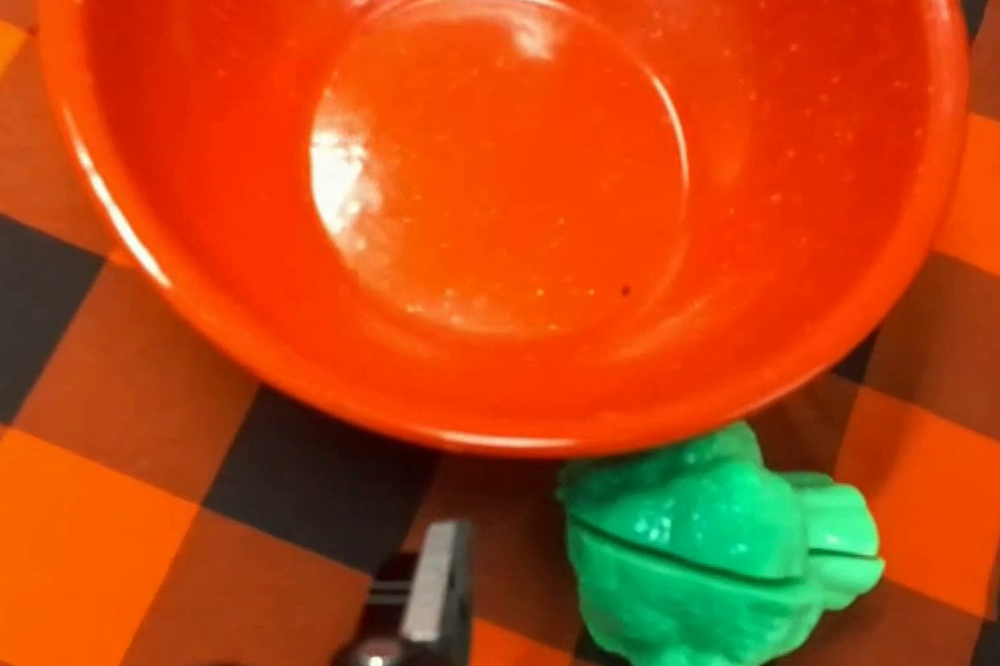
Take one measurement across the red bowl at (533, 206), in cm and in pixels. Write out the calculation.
Actual size ≈ 13.9 cm
Edge pixels: (107, 214), (941, 214)
Size in pixels = 941 − 107 = 834 px
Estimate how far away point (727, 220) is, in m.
0.22
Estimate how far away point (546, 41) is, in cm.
23.0
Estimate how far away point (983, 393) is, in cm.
22.5
